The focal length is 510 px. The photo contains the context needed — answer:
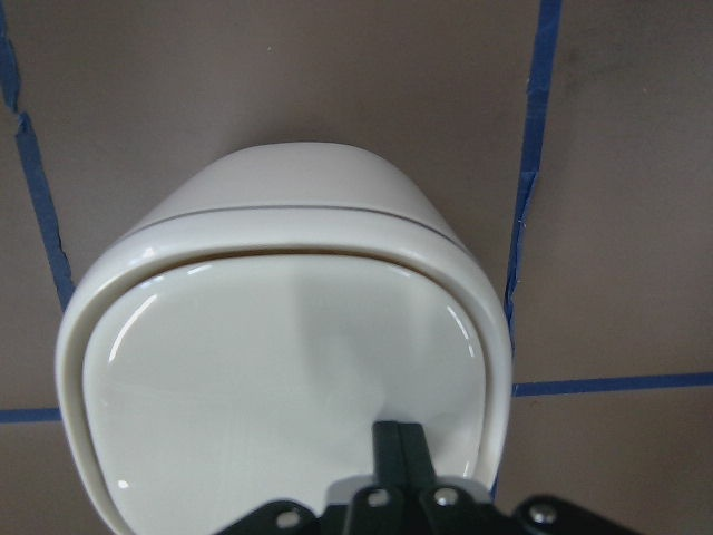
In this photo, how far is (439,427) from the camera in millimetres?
151

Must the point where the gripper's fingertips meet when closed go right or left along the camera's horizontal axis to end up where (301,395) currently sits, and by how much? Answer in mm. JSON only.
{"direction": "left", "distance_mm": 28}

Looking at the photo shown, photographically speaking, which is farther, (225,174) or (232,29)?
(232,29)

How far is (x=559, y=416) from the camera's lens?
330 millimetres

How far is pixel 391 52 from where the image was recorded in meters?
0.23

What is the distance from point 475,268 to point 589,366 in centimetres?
21.5

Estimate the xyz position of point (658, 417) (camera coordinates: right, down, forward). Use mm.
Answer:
(193, 100, 335)

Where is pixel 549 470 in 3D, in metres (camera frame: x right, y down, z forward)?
(0.127, 0.141, 0.349)

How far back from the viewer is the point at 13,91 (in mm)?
230

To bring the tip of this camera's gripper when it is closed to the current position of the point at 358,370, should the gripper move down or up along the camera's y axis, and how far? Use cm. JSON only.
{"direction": "up", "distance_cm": 3.1}

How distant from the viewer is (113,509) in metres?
0.16

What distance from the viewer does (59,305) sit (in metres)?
0.28

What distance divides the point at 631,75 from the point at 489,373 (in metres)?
0.18

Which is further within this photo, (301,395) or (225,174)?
(225,174)

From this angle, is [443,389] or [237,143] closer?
[443,389]

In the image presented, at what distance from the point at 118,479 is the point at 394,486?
87mm

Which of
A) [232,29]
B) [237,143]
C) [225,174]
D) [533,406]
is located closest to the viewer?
[225,174]

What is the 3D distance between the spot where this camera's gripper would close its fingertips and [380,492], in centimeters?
4.7

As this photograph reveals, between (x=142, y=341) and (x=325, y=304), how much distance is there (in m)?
0.05

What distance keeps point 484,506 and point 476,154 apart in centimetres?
18.0

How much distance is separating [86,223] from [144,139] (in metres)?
0.06

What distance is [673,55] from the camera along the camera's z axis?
0.791 ft

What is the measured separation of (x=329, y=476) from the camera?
0.518 feet

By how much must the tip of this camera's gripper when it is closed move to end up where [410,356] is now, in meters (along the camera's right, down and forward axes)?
(0.002, -0.035, -0.019)

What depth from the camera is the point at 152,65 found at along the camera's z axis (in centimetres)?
23.0

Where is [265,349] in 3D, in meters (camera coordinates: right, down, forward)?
(-0.026, 0.023, 0.137)

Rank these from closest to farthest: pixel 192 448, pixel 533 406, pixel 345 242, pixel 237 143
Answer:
1. pixel 345 242
2. pixel 192 448
3. pixel 237 143
4. pixel 533 406
